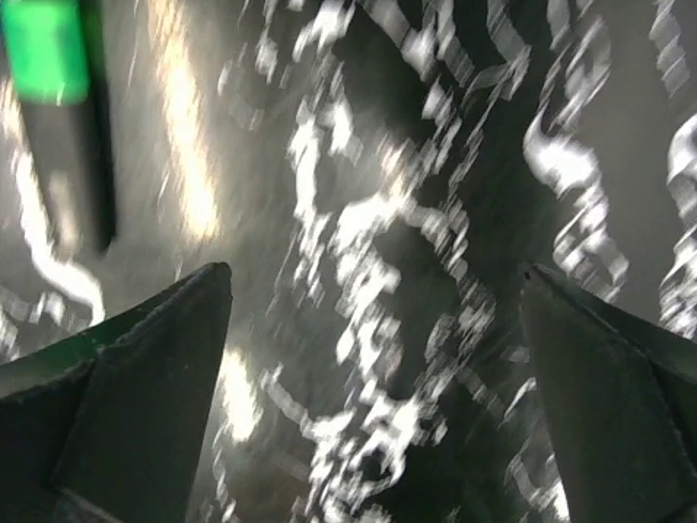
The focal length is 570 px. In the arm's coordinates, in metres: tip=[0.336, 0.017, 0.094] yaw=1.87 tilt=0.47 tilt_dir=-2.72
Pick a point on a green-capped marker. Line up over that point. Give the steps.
Green-capped marker: at (43, 26)
Where the gripper would land: (386, 170)
Error right in the image ≈ -0.117 m
Error up in the image ≈ 0.057 m
Image right, in the arm's axes = (cos(yaw), sin(yaw)) = (cos(1.87), sin(1.87)) = (-0.295, 0.956)
Image up, in the arm's axes = (-sin(yaw), cos(yaw)) = (-0.956, -0.295)
Move = error right × image right + error up × image up = -0.117 × (-0.295, 0.956) + 0.057 × (-0.956, -0.295) = (-0.020, -0.129) m
Target = tip + move = (0.336, 0.017) + (-0.020, -0.129) = (0.316, -0.112) m
Distance to move = √((-0.020)² + (-0.129)²) = 0.131 m
Lined up to begin with (within 0.02 m)? 0.131 ≥ 0.02, so no
